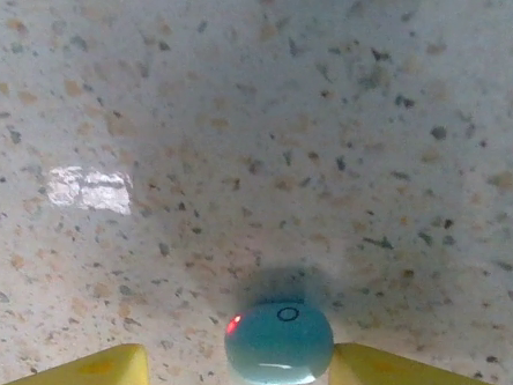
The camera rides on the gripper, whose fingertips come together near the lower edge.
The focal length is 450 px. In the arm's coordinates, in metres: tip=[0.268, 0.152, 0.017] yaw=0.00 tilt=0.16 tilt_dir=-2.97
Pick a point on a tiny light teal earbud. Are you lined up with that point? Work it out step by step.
Tiny light teal earbud: pixel (277, 341)
Spot straight below the gripper: (238, 366)
Error right in the picture ≈ 0.008 m
Error up in the picture ≈ 0.010 m
Picture right, in the arm's axes = (cos(yaw), sin(yaw)) = (cos(0.00), sin(0.00)) = (1.000, 0.000)
Picture up, in the arm's axes = (-sin(yaw), cos(yaw)) = (0.000, 1.000)
Move = error right × picture right + error up × picture up = 0.008 × (1.000, 0.000) + 0.010 × (0.000, 1.000) = (0.008, 0.010) m
Target = tip + move = (0.268, 0.152) + (0.008, 0.010) = (0.276, 0.162) m
Length of the move = √(0.008² + 0.010²) = 0.013 m
Lined up (within 0.02 m)? 0.013 < 0.02, so yes
